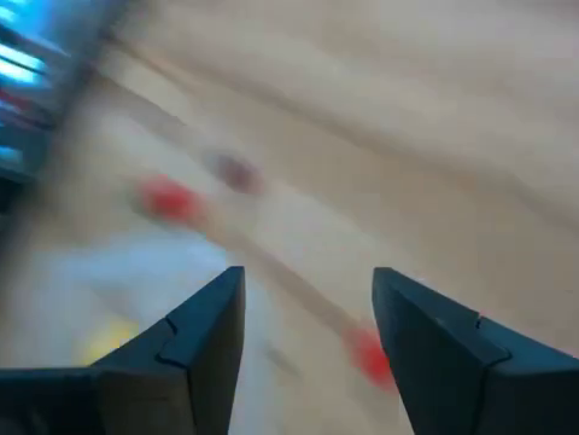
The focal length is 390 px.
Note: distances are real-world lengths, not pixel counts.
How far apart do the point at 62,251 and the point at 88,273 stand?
0.06 m

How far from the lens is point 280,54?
292 mm

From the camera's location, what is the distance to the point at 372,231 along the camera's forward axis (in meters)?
0.22

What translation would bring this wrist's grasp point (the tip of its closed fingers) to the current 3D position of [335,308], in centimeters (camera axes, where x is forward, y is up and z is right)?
(11.5, -3.3, 1.8)

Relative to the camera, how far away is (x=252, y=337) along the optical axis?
250 mm

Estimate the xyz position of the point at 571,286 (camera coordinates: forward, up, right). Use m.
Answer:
(0.168, -0.030, 0.120)

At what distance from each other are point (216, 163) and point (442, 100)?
0.17m

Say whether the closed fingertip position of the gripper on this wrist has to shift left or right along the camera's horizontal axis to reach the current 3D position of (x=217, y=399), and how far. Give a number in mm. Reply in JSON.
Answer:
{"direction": "left", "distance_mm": 22}

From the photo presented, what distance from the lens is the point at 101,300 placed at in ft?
1.13

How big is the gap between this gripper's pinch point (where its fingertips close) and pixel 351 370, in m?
0.12

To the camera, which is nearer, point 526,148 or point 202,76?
point 526,148

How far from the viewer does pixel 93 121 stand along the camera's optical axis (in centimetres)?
42.3

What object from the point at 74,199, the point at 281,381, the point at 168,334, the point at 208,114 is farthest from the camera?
the point at 74,199

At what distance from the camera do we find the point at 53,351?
14.49 inches

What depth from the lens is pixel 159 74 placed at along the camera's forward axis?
0.37m

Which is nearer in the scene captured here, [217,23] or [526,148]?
[526,148]

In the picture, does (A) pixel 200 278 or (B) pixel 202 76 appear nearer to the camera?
(A) pixel 200 278

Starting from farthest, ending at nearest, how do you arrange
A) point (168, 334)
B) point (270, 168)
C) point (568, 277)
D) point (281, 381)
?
point (270, 168)
point (281, 381)
point (568, 277)
point (168, 334)

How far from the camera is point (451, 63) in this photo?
8.61 inches

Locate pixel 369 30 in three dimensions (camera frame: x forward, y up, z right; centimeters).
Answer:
(25.3, 12.0, 5.1)

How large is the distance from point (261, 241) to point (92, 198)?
0.728 ft

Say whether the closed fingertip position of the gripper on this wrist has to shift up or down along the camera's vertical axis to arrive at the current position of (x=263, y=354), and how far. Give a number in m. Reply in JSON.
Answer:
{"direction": "down", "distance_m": 0.066}

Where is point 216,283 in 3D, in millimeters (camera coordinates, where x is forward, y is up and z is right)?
(93, -16, -17)

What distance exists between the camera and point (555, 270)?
0.17 metres

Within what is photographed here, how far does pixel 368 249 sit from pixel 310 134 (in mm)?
88

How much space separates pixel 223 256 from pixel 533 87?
0.683 ft

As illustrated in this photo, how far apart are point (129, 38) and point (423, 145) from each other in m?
0.35
